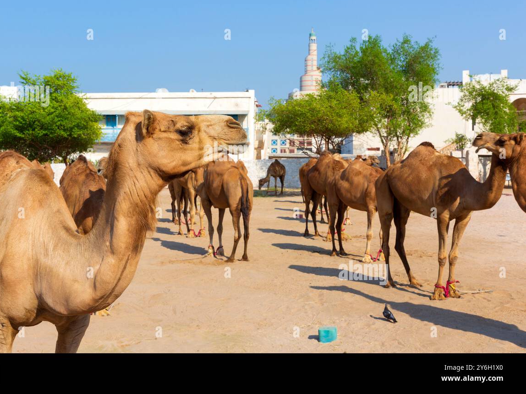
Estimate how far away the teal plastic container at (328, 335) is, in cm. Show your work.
Edges: (317, 335), (337, 335)
Actual size ~ 25.2 cm
Size in pixels = 337 - 317 = 20 px
Focal length ~ 490 px
Depth = focal length * actual size / size in pixels = 490 * 25.2 / 20 = 617.4 cm
